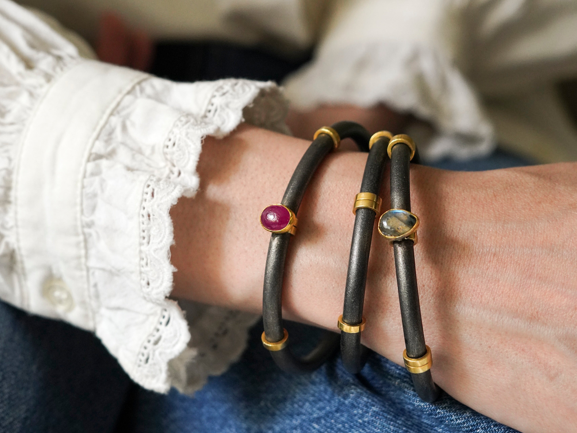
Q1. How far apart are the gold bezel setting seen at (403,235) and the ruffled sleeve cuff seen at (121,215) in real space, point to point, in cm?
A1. about 8.2 centimeters

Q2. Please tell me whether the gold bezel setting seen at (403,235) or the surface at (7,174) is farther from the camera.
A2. the surface at (7,174)

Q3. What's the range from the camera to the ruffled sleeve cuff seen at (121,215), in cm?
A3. about 23.1 centimeters

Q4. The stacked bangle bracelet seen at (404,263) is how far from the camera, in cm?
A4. about 20.5 centimeters

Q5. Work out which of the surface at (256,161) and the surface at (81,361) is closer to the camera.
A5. the surface at (256,161)

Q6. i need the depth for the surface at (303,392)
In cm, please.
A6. about 25.7 centimeters

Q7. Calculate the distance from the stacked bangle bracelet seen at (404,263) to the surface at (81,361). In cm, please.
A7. about 13.5 centimeters

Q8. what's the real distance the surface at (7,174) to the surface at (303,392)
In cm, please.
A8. about 11.8 centimeters

